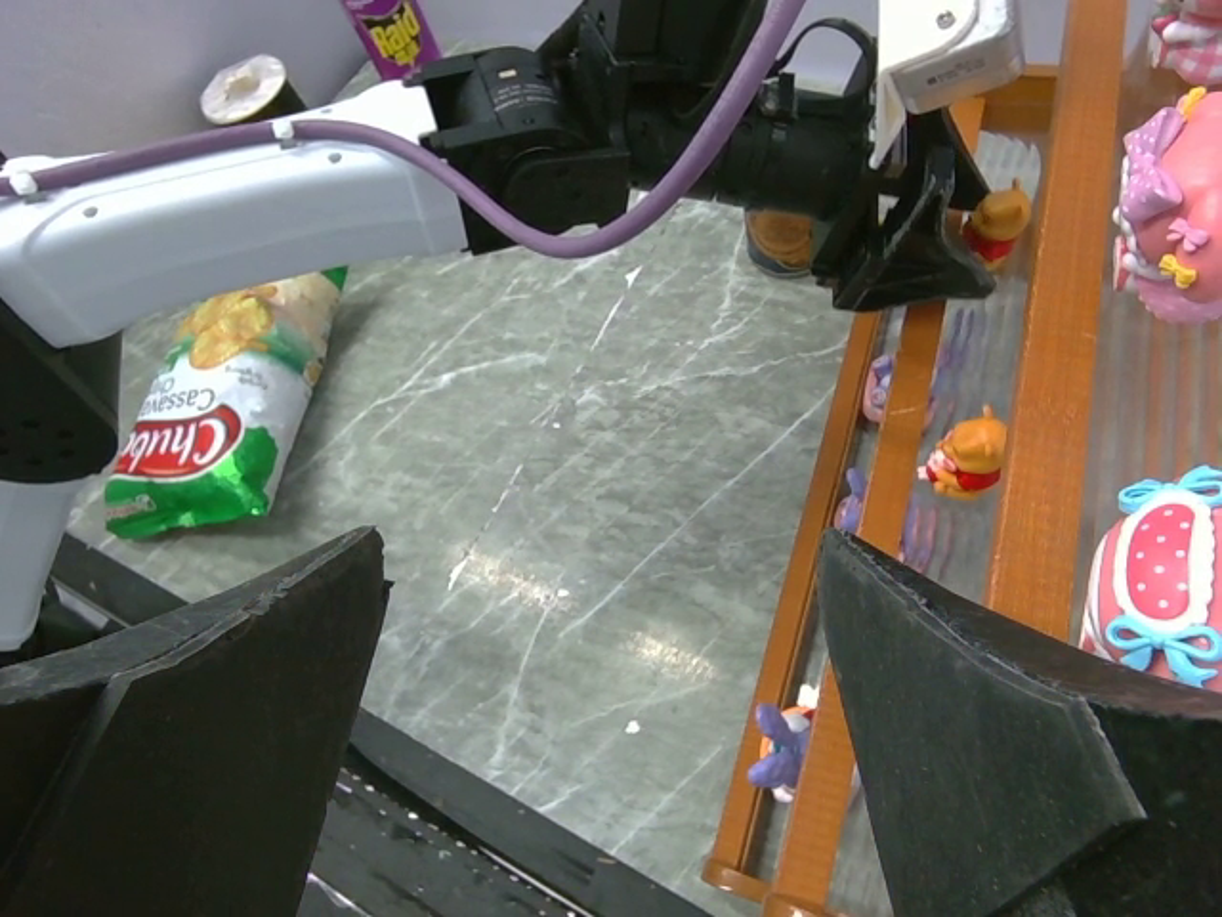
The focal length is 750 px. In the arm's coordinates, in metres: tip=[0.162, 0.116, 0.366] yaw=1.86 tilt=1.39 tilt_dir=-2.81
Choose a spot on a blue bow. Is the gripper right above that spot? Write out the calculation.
Blue bow: at (1159, 633)
Spot straight below the gripper: (749, 760)
Gap right in the picture ≈ 0.105 m
Gap up in the picture ≈ -0.017 m, ignoring height (the point only appears above the landing spot because of the viewpoint)
Picture right, in the arm's axes = (cos(yaw), sin(yaw)) = (cos(1.86), sin(1.86)) = (-0.285, 0.958)
Picture up, in the arm's axes = (-sin(yaw), cos(yaw)) = (-0.958, -0.285)
Move = gap right × picture right + gap up × picture up = 0.105 × (-0.285, 0.958) + (-0.017) × (-0.958, -0.285) = (-0.014, 0.105) m
Target = tip + move = (0.162, 0.116) + (-0.014, 0.105) = (0.148, 0.221) m
Distance to move = √((-0.014)² + 0.105²) = 0.106 m
Lined up (within 0.02 m)? 0.106 ≥ 0.02, so no
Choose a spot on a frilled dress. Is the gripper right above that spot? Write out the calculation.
Frilled dress: at (1175, 211)
Spot straight below the gripper: (749, 760)
Gap right in the picture ≈ 0.145 m
Gap up in the picture ≈ 0.094 m
Picture right, in the arm's axes = (cos(yaw), sin(yaw)) = (cos(1.86), sin(1.86)) = (-0.285, 0.958)
Picture up, in the arm's axes = (-sin(yaw), cos(yaw)) = (-0.958, -0.285)
Move = gap right × picture right + gap up × picture up = 0.145 × (-0.285, 0.958) + 0.094 × (-0.958, -0.285) = (-0.131, 0.112) m
Target = tip + move = (0.162, 0.116) + (-0.131, 0.112) = (0.031, 0.228) m
Distance to move = √((-0.131)² + 0.112²) = 0.172 m
Lined up (within 0.02 m)? 0.172 ≥ 0.02, so no
